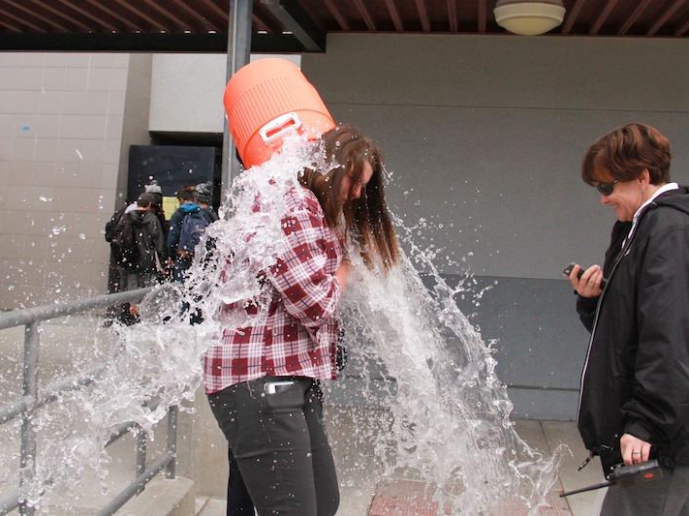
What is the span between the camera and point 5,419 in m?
2.48

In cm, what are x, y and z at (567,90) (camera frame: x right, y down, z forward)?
(165, -124, 582)

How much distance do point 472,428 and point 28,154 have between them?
9.89 m

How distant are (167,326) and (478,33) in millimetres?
3938

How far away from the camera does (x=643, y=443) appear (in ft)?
7.17

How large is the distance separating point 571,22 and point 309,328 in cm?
410

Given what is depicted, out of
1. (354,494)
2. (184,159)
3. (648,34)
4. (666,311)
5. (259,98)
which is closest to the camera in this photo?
(666,311)

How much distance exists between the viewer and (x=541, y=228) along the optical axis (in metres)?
5.83

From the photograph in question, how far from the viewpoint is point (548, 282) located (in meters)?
5.85

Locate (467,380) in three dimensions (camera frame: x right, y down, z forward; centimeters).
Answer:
(61, 61, 391)

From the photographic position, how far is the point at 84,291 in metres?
11.4

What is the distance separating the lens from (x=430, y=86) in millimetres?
5923

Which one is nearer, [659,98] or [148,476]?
[148,476]

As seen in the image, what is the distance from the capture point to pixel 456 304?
5.95 meters

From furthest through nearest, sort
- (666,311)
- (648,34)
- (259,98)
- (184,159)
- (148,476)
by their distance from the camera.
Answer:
(184,159), (648,34), (148,476), (259,98), (666,311)

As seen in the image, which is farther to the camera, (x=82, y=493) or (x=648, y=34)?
(x=648, y=34)

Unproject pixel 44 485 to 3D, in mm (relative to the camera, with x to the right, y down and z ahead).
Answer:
(-1048, 795, 2767)

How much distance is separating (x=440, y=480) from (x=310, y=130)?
6.75ft

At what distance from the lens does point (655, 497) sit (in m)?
2.29

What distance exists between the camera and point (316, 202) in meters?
2.30

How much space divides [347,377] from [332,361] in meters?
3.52

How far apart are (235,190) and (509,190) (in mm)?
2949

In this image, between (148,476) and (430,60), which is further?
(430,60)
